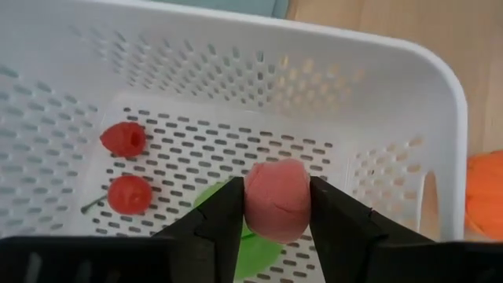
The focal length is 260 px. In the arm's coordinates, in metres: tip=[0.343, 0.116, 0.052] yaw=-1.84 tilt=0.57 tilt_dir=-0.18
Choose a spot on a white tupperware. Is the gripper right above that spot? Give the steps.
White tupperware: at (409, 118)
Where the gripper would land: (277, 188)
Offset right in the image ≈ 0.058 m
Offset up in the image ≈ 0.030 m
Image right, in the arm's axes = (cos(yaw), sin(yaw)) = (cos(-1.84), sin(-1.84)) = (-0.266, -0.964)
Image up, in the arm's axes = (-sin(yaw), cos(yaw)) = (0.964, -0.266)
Move = offset right × image right + offset up × image up = 0.058 × (-0.266, -0.964) + 0.030 × (0.964, -0.266) = (0.013, -0.064) m
Target = tip + move = (0.343, 0.116) + (0.013, -0.064) = (0.356, 0.052) m
Distance to move = √(0.013² + (-0.064)²) = 0.065 m
Lined up (within 0.02 m)? 0.065 ≥ 0.02, so no
